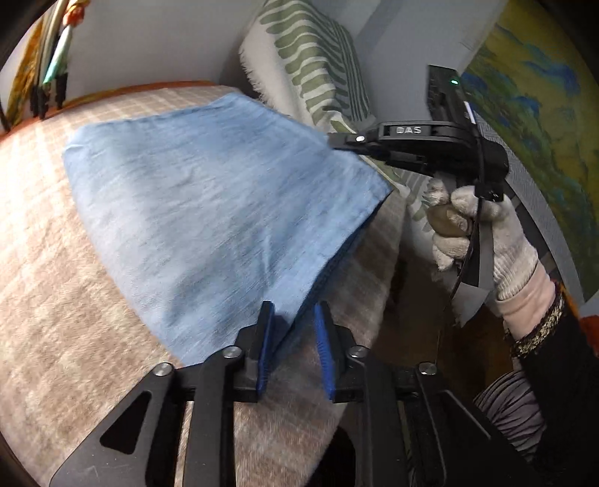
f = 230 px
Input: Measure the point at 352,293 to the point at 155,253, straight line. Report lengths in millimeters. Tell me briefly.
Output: Best guess: 171 mm.
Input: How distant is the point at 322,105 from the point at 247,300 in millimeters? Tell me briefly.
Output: It's about 505 mm.
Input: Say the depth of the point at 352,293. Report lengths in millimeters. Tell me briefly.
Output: It's roughly 215 mm from the lens.
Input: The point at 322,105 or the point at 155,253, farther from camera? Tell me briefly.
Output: The point at 322,105 is the more distant one.
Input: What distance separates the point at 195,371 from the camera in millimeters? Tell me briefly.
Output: It's 66 mm away.
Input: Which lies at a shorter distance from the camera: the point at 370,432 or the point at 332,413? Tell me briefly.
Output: Looks like the point at 370,432.
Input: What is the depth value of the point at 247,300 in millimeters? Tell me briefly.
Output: Maybe 121 mm.
